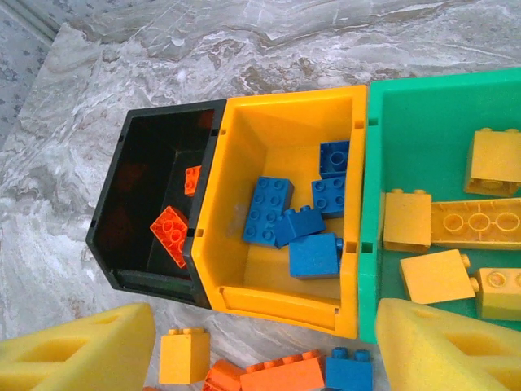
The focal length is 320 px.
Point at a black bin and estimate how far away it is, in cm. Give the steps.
Position in the image: (110, 220)
Opposite edges: (146, 294), (160, 107)
Span in pixels = √((160 − 146)² + (294 − 107)²) = 188 px
Real span ≈ 18.2 cm
Distance = focal length × real span / span in pixels = 320 × 18.2 / 188 = 31.0 cm
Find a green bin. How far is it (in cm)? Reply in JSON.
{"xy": [423, 106], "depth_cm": 23.1}
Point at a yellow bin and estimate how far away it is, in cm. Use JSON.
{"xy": [244, 147], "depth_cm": 29.1}
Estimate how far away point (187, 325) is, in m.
0.310
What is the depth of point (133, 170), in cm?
33.1
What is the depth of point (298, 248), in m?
0.257
